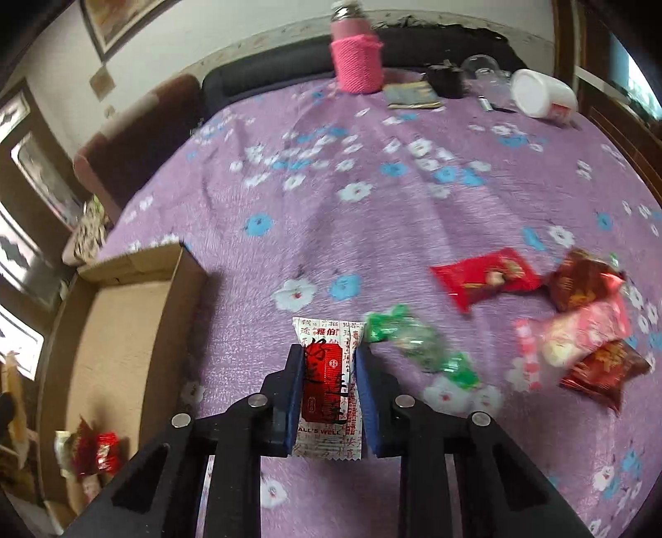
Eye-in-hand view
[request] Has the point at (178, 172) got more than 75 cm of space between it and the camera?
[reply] no
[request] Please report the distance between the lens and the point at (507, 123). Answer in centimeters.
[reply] Its depth is about 22.7 cm.
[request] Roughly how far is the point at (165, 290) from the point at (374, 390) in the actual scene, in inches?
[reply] Just about 7.3 in.
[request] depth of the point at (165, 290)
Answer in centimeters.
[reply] It's 18.4 cm away.
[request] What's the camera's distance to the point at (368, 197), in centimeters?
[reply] Estimated at 18.7 cm.
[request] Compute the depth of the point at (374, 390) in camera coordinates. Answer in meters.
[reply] The depth is 0.085 m.
